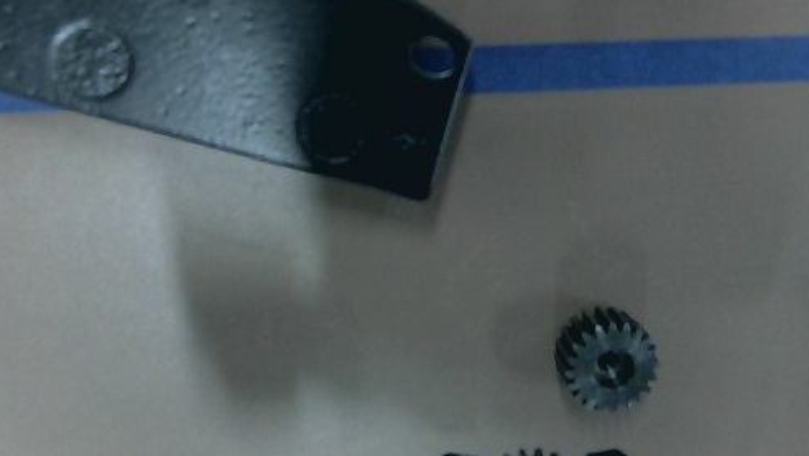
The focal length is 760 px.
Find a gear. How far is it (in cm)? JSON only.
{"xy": [605, 353], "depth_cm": 17.1}
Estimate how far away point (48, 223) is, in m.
0.16
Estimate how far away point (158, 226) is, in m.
0.16
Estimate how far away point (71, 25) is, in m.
0.14
